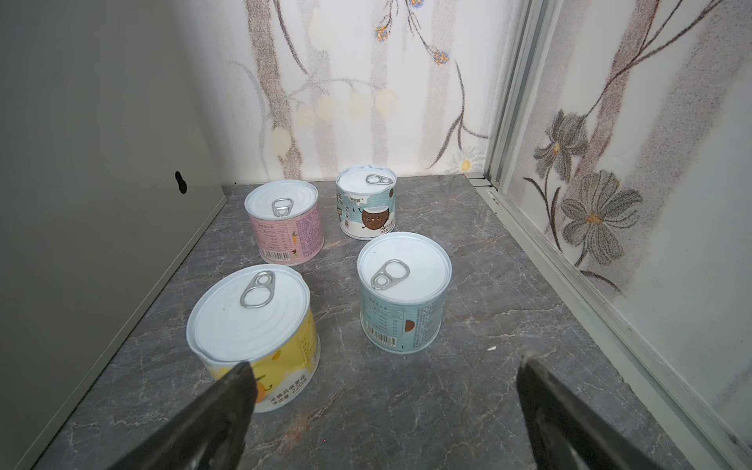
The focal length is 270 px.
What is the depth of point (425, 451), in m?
0.170
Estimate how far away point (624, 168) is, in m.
0.292
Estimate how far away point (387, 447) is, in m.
0.171
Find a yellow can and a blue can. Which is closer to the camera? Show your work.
Yellow can: pixel (252, 333), depth ≈ 16.6 cm
Blue can: pixel (402, 288), depth ≈ 19.5 cm
Depths: 16.6 < 19.5
Answer: yellow can
